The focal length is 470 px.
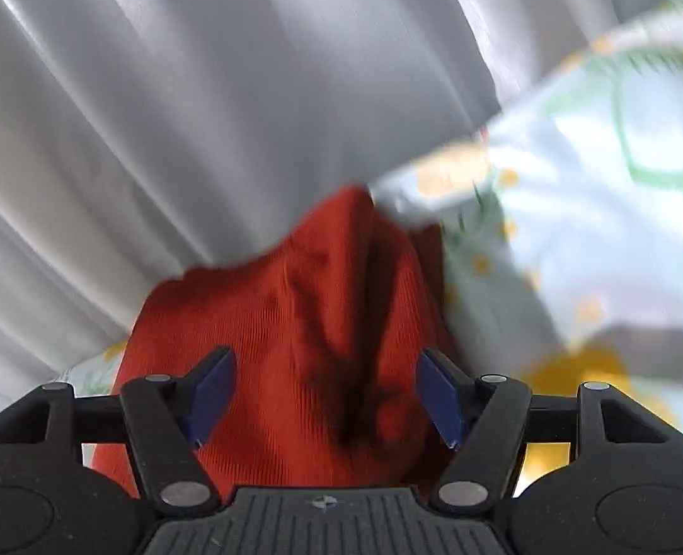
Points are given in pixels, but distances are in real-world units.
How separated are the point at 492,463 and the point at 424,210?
0.811 feet

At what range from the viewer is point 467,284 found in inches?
9.32

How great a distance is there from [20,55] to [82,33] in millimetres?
74

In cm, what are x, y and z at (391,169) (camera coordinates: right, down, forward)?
(4.7, -9.9, 42.5)

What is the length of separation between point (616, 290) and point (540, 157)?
10.9 centimetres

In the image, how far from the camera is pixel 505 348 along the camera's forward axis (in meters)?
0.199

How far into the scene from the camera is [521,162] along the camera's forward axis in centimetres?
26.8

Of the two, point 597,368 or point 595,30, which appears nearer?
point 597,368

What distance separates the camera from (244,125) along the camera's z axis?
38.8 centimetres

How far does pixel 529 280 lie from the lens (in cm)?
21.9

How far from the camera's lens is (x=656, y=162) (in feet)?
0.643

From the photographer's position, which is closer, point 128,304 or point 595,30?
point 595,30

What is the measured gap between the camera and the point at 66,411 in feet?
0.240

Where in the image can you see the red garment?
(307, 324)

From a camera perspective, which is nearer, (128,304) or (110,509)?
(110,509)

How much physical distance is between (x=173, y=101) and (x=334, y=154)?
0.496 ft

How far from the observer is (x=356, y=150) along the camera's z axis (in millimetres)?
411

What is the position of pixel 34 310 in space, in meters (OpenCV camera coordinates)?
(-0.374, 0.046, 0.486)
